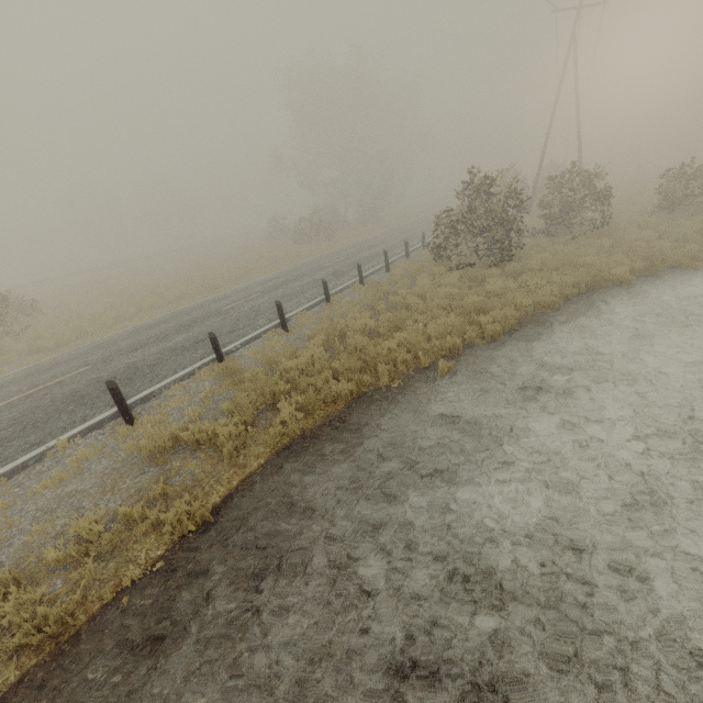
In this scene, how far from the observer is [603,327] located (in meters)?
8.62

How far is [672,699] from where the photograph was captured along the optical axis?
279 centimetres

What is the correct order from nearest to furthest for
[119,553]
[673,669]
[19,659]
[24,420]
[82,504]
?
[673,669]
[19,659]
[119,553]
[82,504]
[24,420]

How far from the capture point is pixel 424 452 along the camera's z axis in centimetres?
570

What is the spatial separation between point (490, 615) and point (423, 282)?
10.8 m

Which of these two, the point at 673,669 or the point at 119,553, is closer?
the point at 673,669

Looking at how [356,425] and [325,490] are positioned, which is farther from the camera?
[356,425]

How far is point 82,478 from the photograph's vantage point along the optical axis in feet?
20.1

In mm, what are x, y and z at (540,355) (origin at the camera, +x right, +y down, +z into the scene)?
(4262, 86, 7906)

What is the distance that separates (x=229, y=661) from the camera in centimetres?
346

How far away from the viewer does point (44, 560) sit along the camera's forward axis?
4582mm

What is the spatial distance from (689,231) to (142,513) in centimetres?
1877

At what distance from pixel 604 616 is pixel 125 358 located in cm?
1218

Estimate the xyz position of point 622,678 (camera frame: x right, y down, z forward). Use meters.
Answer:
(2.27, 2.73, 2.94)

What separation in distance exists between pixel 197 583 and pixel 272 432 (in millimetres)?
2561

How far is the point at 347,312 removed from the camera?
11555 millimetres

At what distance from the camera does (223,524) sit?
4977 mm

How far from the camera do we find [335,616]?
12.1ft

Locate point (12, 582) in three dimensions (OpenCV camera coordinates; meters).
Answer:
(-4.13, 2.82, 4.29)

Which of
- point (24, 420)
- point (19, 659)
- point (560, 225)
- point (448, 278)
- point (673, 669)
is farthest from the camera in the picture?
point (560, 225)

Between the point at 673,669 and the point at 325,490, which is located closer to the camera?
the point at 673,669

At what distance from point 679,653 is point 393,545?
8.71ft
